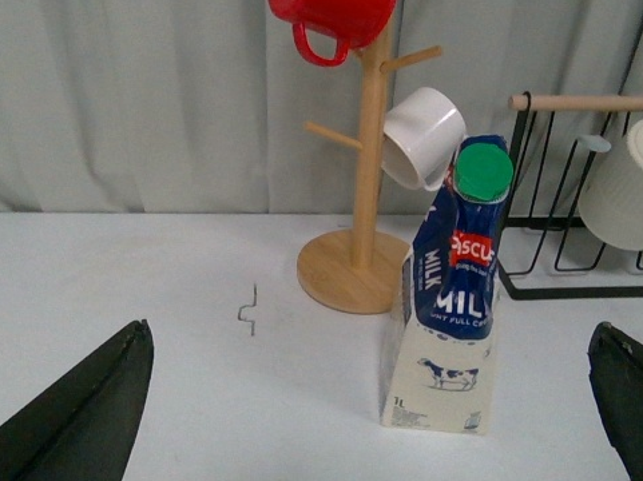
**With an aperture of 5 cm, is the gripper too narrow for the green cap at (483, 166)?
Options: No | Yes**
No

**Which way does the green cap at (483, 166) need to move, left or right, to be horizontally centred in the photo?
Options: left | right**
left

